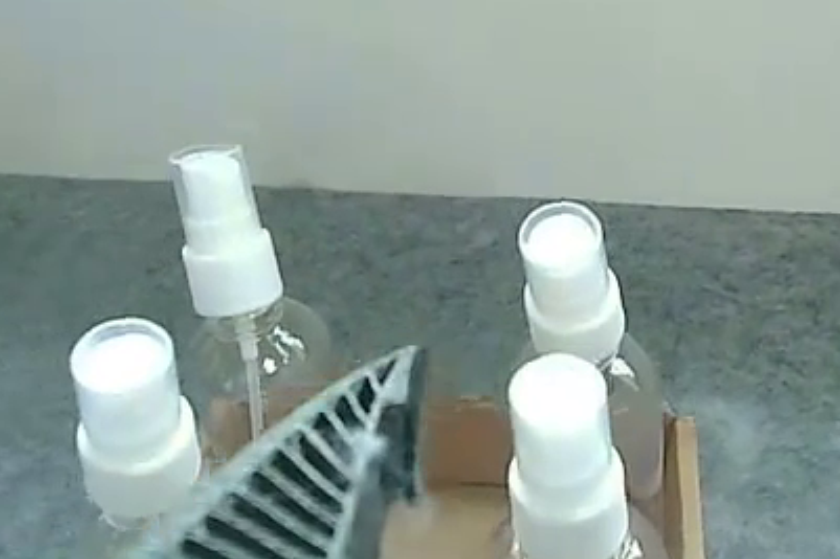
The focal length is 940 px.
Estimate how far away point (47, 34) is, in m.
0.435
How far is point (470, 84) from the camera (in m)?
0.415
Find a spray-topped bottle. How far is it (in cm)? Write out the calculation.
Location: (139, 446)
Opposite edges: (79, 448), (198, 441)
Size in pixels = sqrt((198 - 79)^2 + (448 - 441)^2) = 119 px
Physical size: about 2.2 cm
Distance from the camera = focal length * physical size / size in pixels = 940 * 2.2 / 119 = 17.4 cm
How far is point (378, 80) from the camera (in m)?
0.422
